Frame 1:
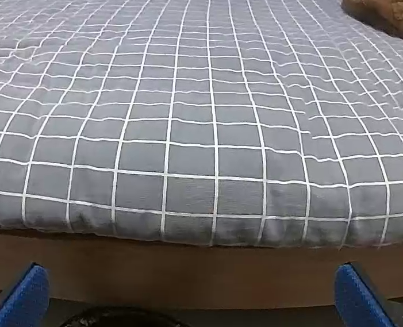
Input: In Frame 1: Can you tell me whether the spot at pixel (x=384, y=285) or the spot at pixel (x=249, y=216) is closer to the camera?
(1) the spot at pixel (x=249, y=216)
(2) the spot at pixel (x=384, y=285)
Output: (1)
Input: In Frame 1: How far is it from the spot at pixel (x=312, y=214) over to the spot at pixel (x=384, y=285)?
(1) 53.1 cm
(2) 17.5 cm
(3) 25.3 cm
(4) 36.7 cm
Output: (3)
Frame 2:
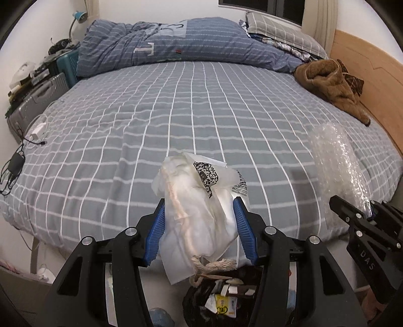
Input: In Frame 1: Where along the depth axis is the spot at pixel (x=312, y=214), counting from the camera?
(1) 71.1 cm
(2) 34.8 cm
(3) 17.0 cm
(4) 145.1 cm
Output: (2)
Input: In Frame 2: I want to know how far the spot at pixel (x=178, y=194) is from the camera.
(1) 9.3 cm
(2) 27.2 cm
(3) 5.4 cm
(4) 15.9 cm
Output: (1)
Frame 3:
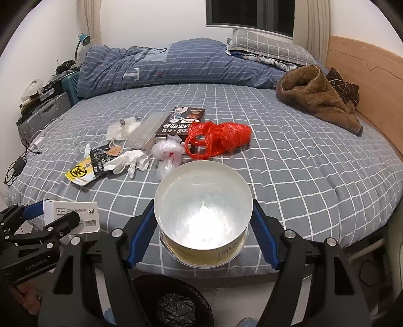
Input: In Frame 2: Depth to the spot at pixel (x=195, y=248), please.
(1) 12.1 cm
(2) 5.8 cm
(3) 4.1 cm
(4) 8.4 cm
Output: (4)
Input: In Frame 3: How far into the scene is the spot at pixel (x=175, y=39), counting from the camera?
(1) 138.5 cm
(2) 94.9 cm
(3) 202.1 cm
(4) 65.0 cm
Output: (2)
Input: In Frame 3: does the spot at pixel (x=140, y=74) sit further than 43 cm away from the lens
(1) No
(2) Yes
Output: (2)
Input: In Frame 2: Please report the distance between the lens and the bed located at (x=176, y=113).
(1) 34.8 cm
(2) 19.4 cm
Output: (1)
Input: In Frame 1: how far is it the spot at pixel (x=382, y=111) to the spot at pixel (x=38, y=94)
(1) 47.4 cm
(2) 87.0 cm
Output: (1)
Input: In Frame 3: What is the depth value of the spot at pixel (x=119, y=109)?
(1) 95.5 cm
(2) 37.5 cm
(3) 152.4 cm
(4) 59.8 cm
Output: (4)
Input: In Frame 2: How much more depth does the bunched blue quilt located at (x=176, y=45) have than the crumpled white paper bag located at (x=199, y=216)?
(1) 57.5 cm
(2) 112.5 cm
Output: (1)
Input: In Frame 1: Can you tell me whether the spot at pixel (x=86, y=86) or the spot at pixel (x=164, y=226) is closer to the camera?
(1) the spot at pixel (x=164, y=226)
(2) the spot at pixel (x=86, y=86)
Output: (1)
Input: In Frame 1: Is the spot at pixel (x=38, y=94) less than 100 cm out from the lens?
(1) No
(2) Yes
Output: (2)
